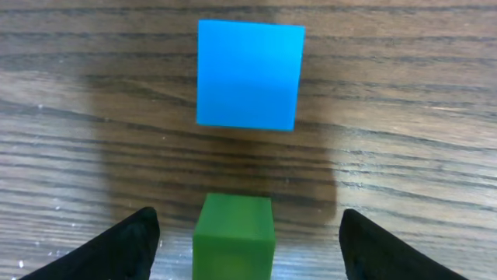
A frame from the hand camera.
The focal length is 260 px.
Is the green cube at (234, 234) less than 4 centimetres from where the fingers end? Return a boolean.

true

